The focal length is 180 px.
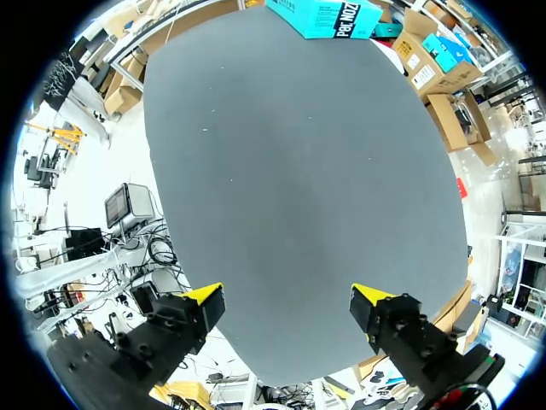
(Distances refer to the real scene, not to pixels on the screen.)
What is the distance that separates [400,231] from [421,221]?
6.8 centimetres

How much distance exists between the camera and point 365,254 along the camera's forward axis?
0.308m

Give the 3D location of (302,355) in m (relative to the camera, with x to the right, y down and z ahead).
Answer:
(0.040, 0.309, 0.313)

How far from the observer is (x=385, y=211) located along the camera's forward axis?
306 millimetres

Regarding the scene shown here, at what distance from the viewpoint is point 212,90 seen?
29.8 centimetres

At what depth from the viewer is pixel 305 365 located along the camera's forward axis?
31.4 centimetres

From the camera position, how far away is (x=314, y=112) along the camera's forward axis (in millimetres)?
301

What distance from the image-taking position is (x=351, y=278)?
1.014 ft

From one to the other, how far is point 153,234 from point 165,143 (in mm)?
898

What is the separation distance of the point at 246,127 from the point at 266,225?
18.7 cm

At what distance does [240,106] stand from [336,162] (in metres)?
0.219

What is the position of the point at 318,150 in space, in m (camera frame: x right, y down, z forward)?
(0.061, -0.120, 0.303)

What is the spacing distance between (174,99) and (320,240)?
1.501 feet

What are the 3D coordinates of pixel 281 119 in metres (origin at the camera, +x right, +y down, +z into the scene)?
(-0.006, -0.185, 0.301)

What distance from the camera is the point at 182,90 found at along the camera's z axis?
297mm

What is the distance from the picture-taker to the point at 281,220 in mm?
305

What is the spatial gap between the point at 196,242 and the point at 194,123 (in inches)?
9.54

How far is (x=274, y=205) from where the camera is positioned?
0.999 feet
